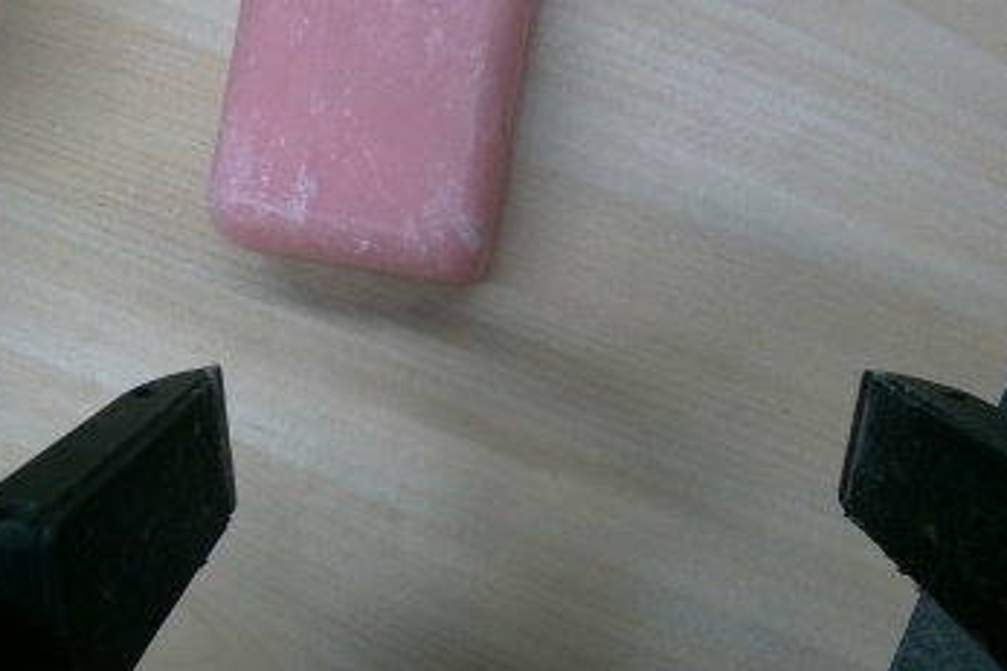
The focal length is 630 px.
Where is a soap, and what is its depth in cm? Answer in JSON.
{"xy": [367, 132], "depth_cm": 11.0}
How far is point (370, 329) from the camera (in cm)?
14.2
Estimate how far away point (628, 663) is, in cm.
13.9
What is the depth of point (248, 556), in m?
0.146
